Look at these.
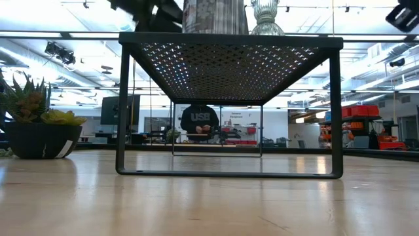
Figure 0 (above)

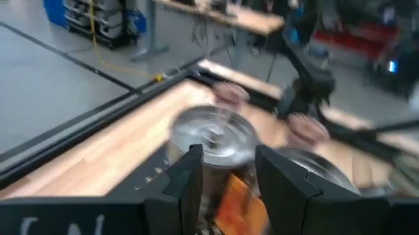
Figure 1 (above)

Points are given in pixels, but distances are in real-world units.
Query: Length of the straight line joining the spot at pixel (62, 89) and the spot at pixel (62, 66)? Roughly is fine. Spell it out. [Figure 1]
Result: Two feet
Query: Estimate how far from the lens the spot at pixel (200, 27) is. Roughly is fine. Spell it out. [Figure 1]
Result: Thirteen feet
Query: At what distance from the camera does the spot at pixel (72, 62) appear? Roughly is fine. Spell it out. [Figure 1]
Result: Nine feet
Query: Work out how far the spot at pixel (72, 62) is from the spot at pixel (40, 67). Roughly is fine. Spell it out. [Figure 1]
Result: One foot
